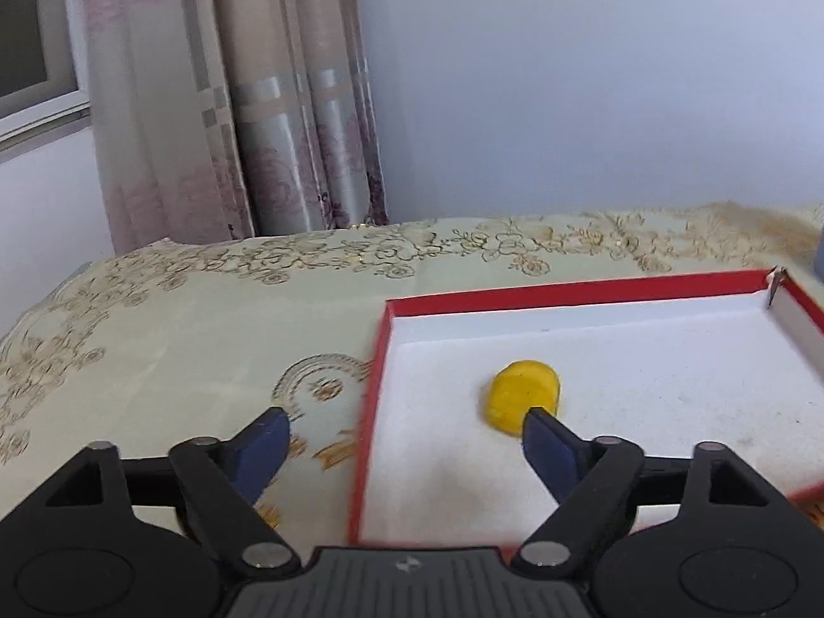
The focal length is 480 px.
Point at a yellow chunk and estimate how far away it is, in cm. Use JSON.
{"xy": [525, 384], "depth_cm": 24.7}
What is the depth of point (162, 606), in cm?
4.6
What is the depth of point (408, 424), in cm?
26.7
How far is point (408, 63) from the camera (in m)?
1.078
